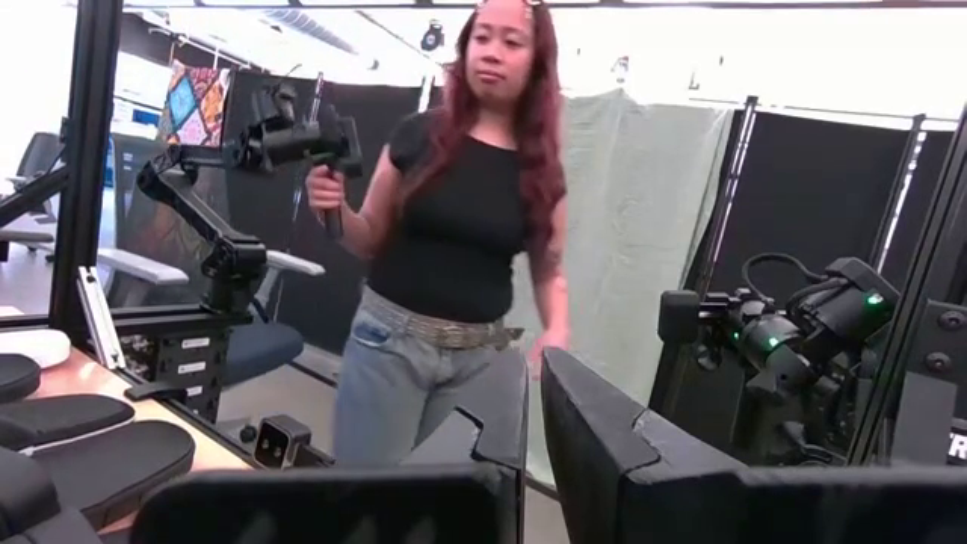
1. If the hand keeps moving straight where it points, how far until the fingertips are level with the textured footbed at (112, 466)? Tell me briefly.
Estimated 8.4 in.
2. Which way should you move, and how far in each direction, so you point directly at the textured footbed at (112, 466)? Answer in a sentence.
Go 12.2 in left and 8.6 in down.
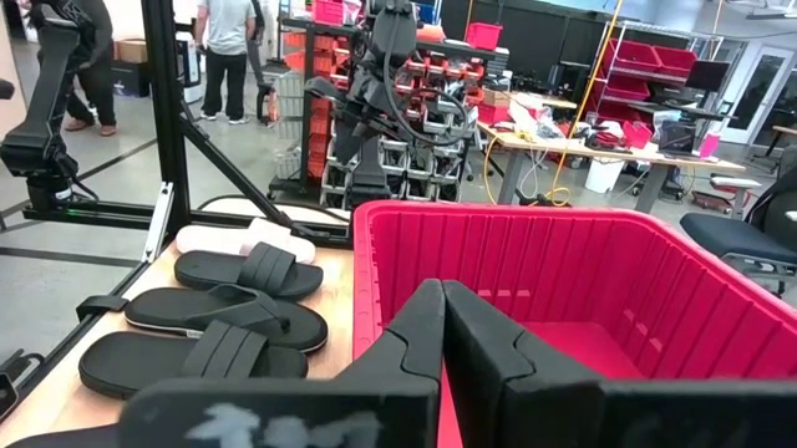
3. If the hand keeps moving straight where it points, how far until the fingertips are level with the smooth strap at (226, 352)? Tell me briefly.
Estimated 11.3 in.
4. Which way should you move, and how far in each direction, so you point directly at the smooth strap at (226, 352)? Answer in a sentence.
Go 8.4 in left and 9.6 in down.
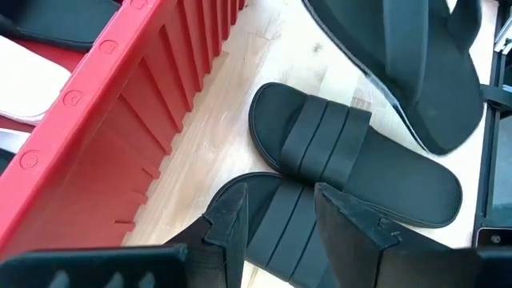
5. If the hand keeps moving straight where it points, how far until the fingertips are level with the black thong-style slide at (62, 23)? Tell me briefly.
Estimated 10.3 in.
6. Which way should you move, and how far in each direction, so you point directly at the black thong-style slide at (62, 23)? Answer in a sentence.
Go 10.2 in left and 3.6 in up.
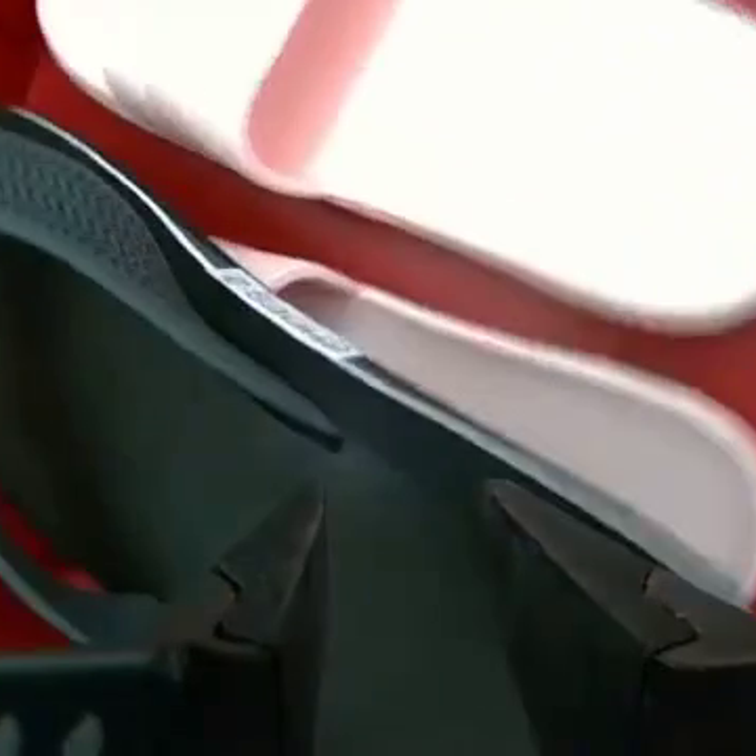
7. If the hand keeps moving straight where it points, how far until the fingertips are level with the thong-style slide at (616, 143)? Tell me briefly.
Estimated 3.2 in.
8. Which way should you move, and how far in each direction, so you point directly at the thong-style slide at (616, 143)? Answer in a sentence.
Go 2.2 in right and 2.1 in up.
